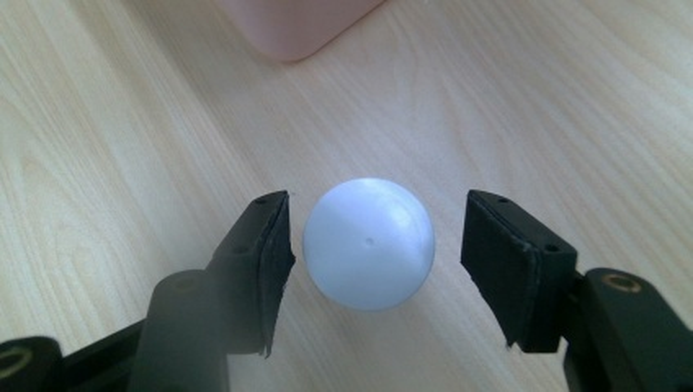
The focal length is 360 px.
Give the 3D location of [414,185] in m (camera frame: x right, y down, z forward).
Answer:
(0.032, -0.005, 0.167)

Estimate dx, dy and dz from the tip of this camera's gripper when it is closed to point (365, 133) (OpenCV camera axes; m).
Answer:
(0.000, -0.036, 0.058)

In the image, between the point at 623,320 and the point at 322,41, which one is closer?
the point at 623,320

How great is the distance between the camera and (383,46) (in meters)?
0.177

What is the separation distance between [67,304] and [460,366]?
17.7 cm

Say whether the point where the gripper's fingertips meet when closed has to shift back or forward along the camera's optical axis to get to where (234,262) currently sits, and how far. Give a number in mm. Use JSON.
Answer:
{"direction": "back", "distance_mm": 43}

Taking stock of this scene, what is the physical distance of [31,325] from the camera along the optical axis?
0.158m

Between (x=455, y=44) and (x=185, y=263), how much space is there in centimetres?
16.6

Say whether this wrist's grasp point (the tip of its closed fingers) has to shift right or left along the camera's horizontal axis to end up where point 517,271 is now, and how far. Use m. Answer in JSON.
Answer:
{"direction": "right", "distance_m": 0.027}

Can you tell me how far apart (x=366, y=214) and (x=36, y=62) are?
194mm

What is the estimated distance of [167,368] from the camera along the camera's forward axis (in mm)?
49

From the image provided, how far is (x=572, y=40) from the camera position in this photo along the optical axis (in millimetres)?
174

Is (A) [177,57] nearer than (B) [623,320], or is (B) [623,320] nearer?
(B) [623,320]

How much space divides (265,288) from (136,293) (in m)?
0.117

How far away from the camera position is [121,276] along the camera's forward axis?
0.161 meters

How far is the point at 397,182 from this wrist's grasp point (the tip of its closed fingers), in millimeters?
58

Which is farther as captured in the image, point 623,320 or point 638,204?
point 638,204

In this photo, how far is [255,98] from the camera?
17.4 cm

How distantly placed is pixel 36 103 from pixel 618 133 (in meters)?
0.284

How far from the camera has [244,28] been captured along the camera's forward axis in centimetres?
17.2

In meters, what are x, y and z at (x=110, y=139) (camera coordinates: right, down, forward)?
(-0.115, -0.027, 0.172)

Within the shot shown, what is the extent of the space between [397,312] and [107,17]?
207 mm

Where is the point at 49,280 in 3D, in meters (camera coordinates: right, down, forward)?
(-0.136, 0.039, 0.161)

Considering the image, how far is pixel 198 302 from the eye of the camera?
2.41 inches

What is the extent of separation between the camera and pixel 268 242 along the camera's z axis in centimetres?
7.8
